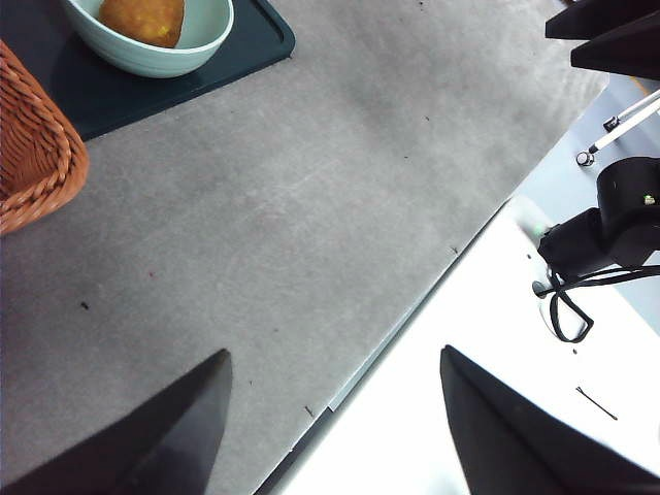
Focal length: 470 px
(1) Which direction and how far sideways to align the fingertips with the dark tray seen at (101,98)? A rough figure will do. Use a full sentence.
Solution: Compared with the fingertips, the dark tray seen at (101,98) sits off to the side by 0.17 meters to the left.
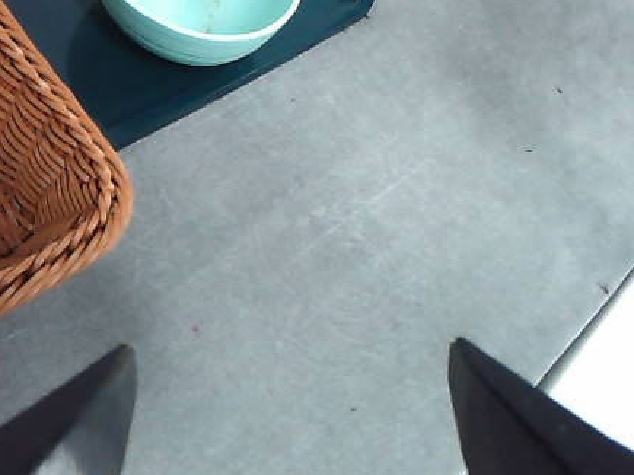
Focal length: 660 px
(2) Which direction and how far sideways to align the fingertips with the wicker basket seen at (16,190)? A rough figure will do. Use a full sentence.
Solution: Compared with the fingertips, the wicker basket seen at (16,190) sits off to the side by 0.13 meters to the left.
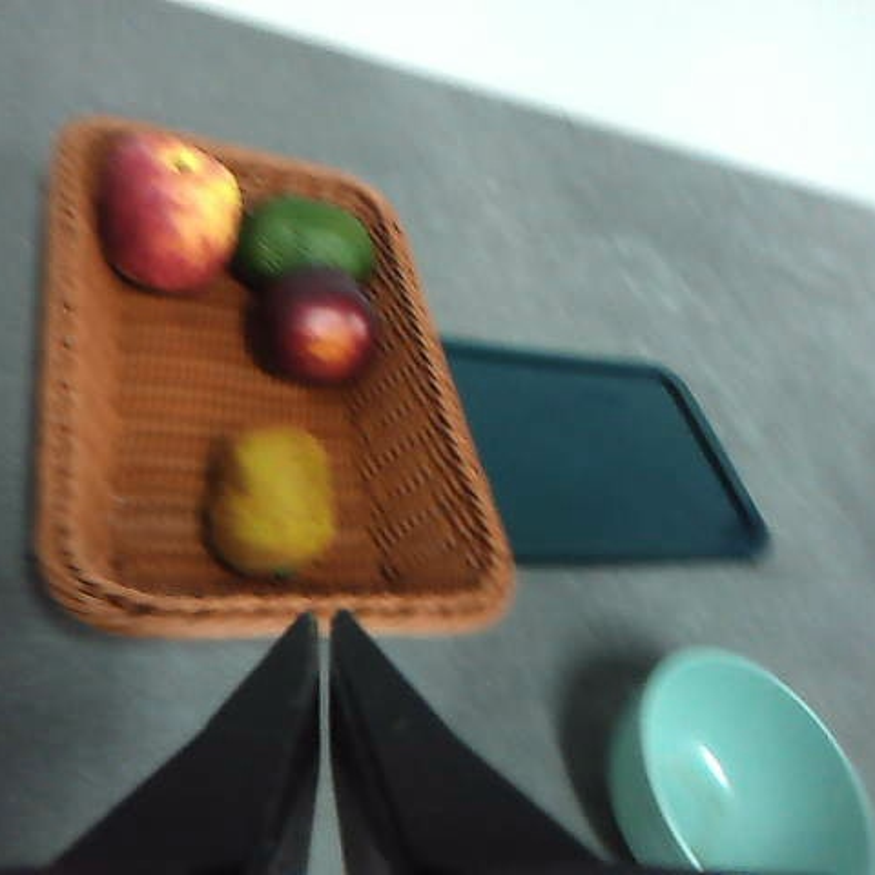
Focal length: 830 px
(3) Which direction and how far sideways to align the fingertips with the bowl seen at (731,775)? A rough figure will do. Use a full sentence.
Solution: Compared with the fingertips, the bowl seen at (731,775) sits off to the side by 0.20 meters to the right.
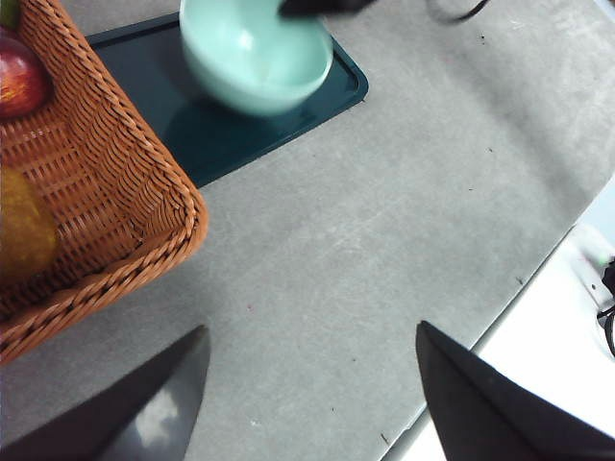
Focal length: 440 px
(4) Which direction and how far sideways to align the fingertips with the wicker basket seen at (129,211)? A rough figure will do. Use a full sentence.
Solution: Compared with the fingertips, the wicker basket seen at (129,211) sits off to the side by 0.14 meters to the left.
